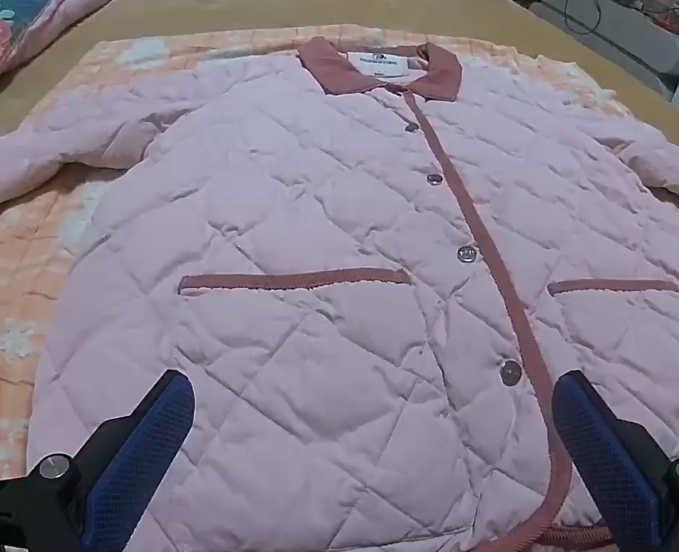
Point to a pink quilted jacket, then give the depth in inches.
x=343, y=260, 11 inches

